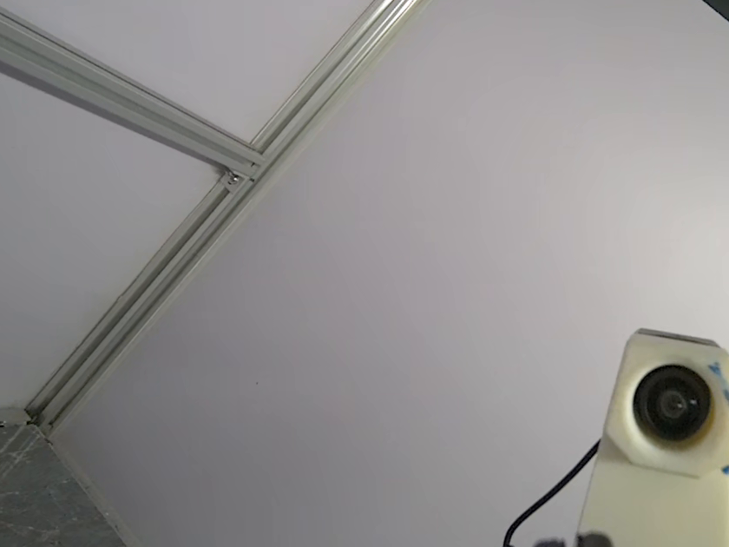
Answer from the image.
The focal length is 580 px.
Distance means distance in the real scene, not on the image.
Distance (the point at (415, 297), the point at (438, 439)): 16.7 centimetres
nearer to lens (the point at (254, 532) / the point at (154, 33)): the point at (154, 33)
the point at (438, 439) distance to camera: 73.5 centimetres
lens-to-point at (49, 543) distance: 75.0 centimetres
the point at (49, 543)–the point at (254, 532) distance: 19.2 centimetres
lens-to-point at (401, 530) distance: 73.6 centimetres
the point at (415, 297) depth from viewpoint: 76.9 centimetres
